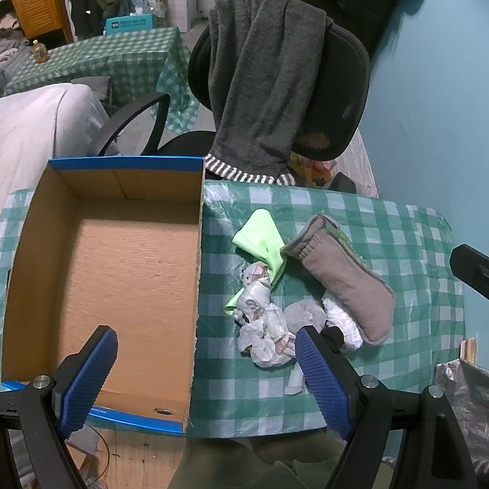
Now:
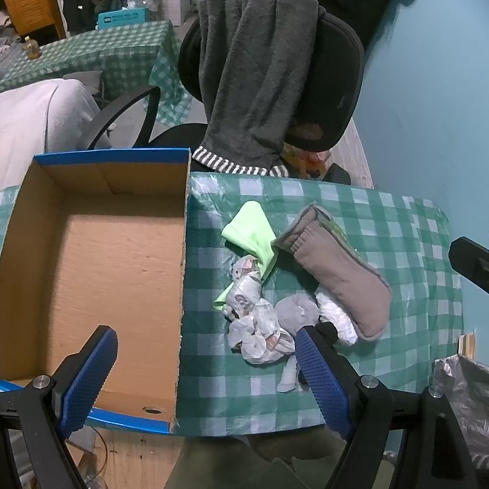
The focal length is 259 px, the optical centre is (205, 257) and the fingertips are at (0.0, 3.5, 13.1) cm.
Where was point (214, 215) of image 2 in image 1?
[225, 223]
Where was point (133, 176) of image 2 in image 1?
[147, 183]
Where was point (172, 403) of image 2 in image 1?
[185, 403]
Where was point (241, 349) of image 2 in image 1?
[250, 353]
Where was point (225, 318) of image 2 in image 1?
[235, 322]
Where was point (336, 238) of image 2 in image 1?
[342, 245]
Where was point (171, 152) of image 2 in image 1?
[186, 160]
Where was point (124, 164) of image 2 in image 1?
[138, 171]
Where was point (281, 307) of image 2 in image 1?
[290, 312]
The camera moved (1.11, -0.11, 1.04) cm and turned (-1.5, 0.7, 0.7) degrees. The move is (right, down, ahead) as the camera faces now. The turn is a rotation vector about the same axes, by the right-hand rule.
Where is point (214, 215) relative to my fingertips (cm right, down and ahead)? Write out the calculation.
Match in image 1: (225, 223)
Lens distortion: small
Corrected for the turn = (225, 223) rotated by (1.5, -0.7, -0.7) degrees = (221, 216)
Disparity in x = 221 - 214 = 7 px, too small to triangulate
Depth ≈ 37.5 cm
Right of the camera = (x - centre x) × depth / focal length = (214 - 205) × 37.5 / 259 = 1.3 cm
Down from the camera = (y - centre y) × depth / focal length = (215 - 257) × 37.5 / 259 = -6.1 cm
From the fingertips = (right, down, depth) - fingertips = (1.3, -6.1, 37.5) - (0.0, 3.5, 13.1) = (1.3, -9.6, 24.4) cm
Between the fingers? no
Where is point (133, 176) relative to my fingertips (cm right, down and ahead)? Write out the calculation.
Match in image 1: (147, 183)
Lens distortion: small
Corrected for the turn = (147, 183) rotated by (1.5, -0.7, -0.7) degrees = (142, 176)
Disparity in x = 142 - 133 = 9 px, too small to triangulate
Depth ≈ 33.5 cm
Right of the camera ≈ -10.0 cm
Down from the camera ≈ -11.1 cm
From the fingertips = (right, down, depth) - fingertips = (-10.0, -11.1, 33.5) - (0.0, 3.5, 13.1) = (-10.0, -14.6, 20.4) cm
Between the fingers? no
